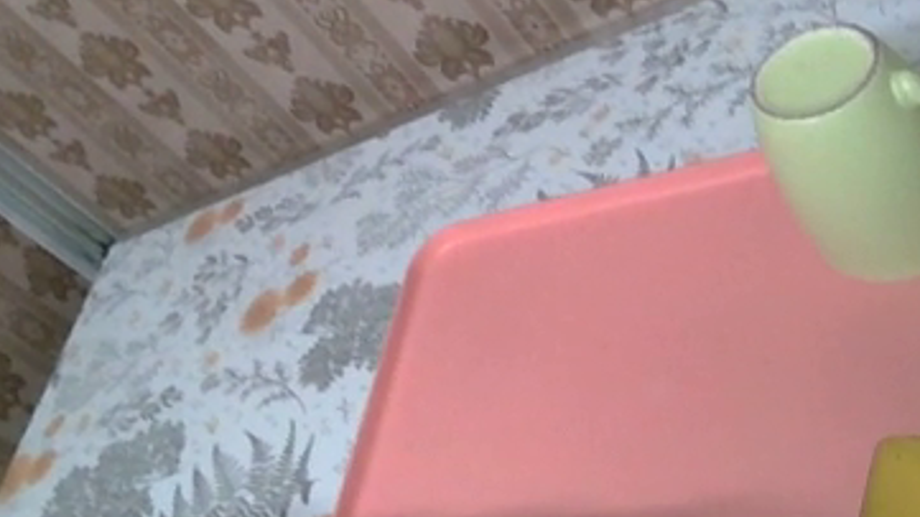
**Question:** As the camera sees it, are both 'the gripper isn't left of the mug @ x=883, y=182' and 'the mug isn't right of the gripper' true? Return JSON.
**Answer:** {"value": "no"}

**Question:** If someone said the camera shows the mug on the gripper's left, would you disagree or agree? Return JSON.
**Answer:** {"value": "disagree"}

